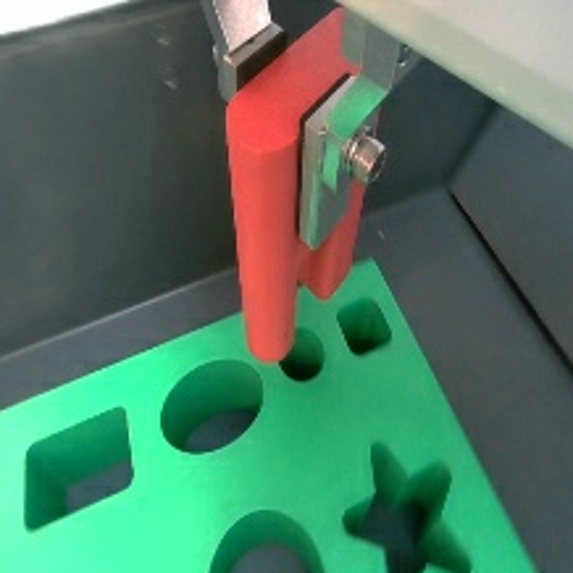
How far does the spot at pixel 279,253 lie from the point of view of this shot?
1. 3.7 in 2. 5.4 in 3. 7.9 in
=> 2. 5.4 in
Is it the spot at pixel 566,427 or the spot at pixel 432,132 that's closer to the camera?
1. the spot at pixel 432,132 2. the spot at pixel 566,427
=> 2. the spot at pixel 566,427
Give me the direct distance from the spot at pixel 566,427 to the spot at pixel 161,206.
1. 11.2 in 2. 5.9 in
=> 1. 11.2 in
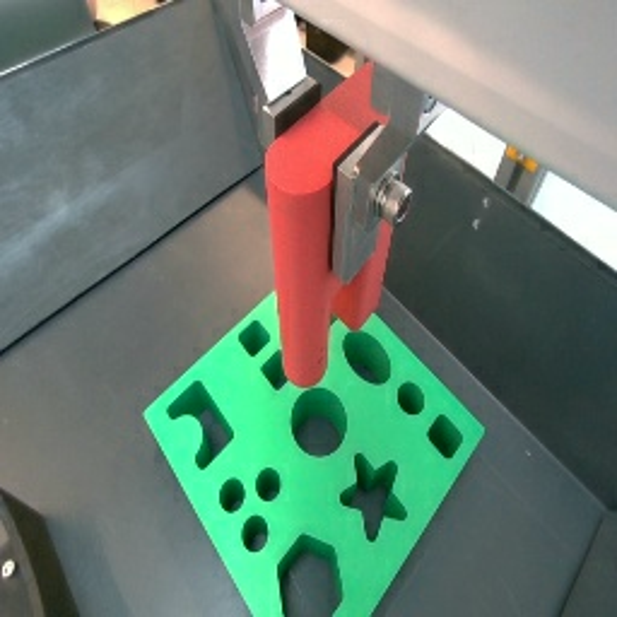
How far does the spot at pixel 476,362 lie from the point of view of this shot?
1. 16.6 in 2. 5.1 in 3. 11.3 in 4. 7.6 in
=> 1. 16.6 in
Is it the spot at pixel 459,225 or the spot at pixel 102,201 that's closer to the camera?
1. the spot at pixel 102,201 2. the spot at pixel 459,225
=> 2. the spot at pixel 459,225
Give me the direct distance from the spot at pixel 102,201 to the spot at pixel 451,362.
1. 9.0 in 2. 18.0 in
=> 2. 18.0 in
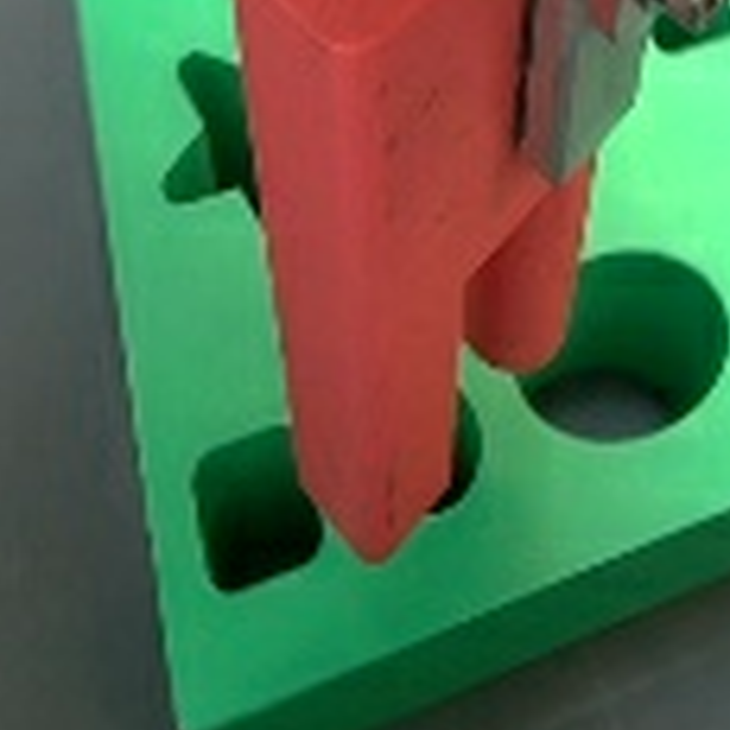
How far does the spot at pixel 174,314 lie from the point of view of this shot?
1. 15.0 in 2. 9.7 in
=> 2. 9.7 in
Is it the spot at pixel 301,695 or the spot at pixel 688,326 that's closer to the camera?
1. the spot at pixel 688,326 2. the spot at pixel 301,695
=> 2. the spot at pixel 301,695
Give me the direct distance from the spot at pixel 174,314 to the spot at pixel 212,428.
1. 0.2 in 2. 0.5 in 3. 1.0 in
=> 3. 1.0 in
